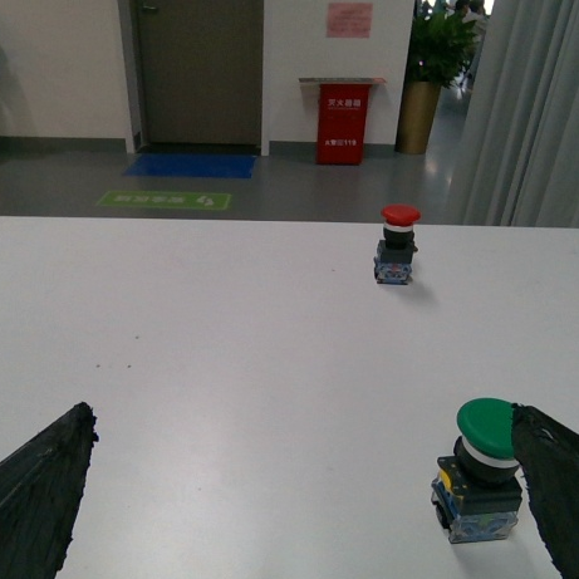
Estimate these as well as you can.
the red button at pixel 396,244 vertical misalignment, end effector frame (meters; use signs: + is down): 0.12
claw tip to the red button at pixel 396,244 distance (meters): 0.43
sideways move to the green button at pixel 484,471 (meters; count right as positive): 0.10
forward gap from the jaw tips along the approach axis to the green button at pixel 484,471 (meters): 0.09
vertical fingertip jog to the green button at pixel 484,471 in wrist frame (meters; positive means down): 0.12
